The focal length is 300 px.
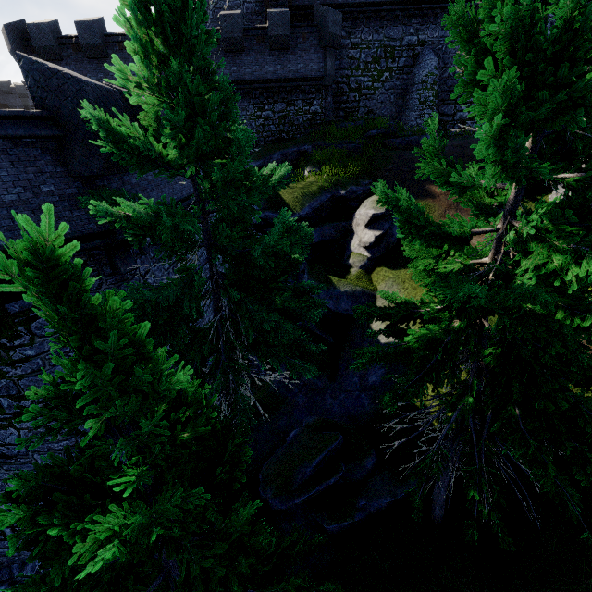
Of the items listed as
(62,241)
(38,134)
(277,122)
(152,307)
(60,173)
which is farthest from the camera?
(277,122)

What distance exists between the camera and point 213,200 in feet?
20.7

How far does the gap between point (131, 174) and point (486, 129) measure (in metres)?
8.77

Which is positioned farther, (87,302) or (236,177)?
(236,177)

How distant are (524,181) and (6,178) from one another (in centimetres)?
914

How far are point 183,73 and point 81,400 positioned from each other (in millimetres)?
4847

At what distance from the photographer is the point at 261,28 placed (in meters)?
19.1

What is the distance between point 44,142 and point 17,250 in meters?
5.59

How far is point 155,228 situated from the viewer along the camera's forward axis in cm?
549

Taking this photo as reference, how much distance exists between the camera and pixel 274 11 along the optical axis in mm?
18312

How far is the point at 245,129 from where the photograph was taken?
700cm

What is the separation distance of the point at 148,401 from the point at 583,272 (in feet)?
16.2

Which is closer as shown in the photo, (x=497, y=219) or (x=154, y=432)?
(x=154, y=432)

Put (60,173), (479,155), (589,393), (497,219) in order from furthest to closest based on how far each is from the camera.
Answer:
(589,393) → (60,173) → (497,219) → (479,155)

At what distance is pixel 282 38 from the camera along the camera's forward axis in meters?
18.9

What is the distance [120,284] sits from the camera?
28.7 ft

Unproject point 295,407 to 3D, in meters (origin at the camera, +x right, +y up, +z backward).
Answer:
(-0.02, -4.40, -11.67)

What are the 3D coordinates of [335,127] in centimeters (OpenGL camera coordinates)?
(265, 1137, -1994)

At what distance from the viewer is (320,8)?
18.6m

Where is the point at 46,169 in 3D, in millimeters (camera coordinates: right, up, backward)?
(-5441, 2756, -6461)

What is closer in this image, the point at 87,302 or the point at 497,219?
the point at 87,302

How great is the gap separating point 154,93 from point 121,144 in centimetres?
104

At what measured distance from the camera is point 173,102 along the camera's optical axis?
4984 millimetres
